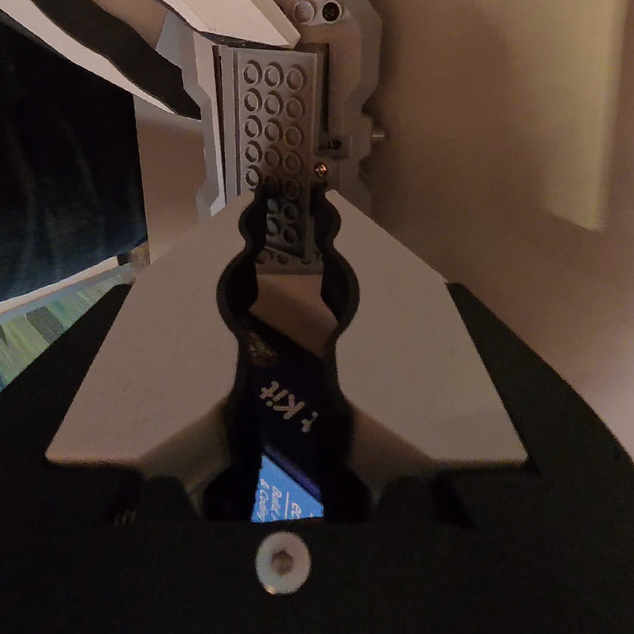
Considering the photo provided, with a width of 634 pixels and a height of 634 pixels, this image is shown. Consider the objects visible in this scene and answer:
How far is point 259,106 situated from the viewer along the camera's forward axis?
13.0 cm

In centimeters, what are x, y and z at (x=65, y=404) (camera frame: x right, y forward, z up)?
(-3.7, 7.1, -1.2)

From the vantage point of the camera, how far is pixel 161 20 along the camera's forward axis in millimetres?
161

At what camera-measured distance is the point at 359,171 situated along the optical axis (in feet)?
0.480

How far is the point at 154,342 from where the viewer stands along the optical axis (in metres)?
0.081

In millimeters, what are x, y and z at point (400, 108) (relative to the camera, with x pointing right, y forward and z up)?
(30, 159, 75)

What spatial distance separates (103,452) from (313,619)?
1.33 inches

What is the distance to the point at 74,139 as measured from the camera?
346mm

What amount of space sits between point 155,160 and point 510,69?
0.212 m

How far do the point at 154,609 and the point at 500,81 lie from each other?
0.149 metres

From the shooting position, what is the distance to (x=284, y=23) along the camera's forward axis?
0.118 meters

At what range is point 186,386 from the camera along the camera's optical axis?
0.075 m

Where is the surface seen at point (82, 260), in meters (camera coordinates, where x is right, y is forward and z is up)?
(-0.210, 0.406, 0.054)

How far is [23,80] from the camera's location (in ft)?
1.012

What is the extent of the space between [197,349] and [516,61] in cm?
12.3

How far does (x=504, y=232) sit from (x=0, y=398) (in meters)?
0.146

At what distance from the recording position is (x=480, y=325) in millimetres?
88
